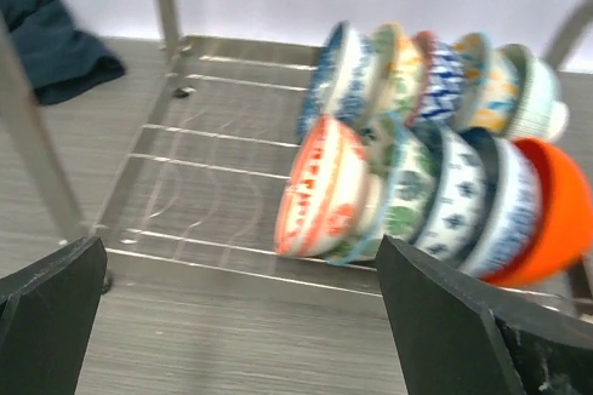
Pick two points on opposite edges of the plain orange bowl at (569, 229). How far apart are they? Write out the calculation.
Physical size ≈ 8.7 cm
Edge pixels: (535, 282), (565, 154)
Size in the image = √((565 - 535)² + (282 - 154)²) = 131 px
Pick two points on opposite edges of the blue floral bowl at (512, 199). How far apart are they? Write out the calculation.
Physical size ≈ 8.7 cm
Edge pixels: (496, 270), (502, 138)
Size in the image = √((502 - 496)² + (270 - 138)²) = 132 px
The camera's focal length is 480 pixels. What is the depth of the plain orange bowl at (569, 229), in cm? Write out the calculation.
Depth = focal length × physical size / size in the image = 480 × 8.7 / 131 = 31.9 cm
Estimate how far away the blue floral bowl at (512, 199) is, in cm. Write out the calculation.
Depth = focal length × physical size / size in the image = 480 × 8.7 / 132 = 31.6 cm
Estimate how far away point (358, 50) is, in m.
0.391
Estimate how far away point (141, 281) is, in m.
0.421
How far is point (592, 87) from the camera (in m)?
0.562
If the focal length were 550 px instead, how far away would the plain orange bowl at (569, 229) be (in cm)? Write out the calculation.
Depth = focal length × physical size / size in the image = 550 × 8.7 / 131 = 36.5 cm
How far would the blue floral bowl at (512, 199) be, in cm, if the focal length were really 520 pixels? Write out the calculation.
Depth = focal length × physical size / size in the image = 520 × 8.7 / 132 = 34.3 cm
